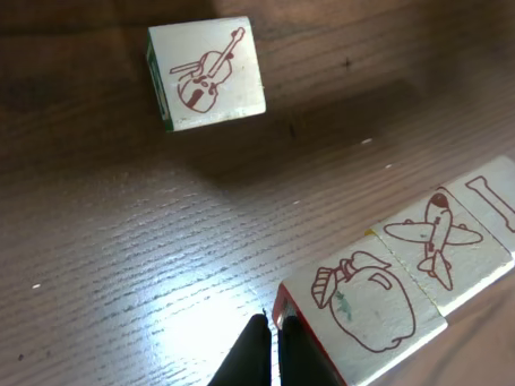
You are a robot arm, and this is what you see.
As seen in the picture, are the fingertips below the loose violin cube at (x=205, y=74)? yes
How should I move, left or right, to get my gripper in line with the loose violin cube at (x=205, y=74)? left
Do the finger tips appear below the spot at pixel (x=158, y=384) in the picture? no
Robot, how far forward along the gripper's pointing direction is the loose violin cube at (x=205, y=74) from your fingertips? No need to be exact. 5 cm
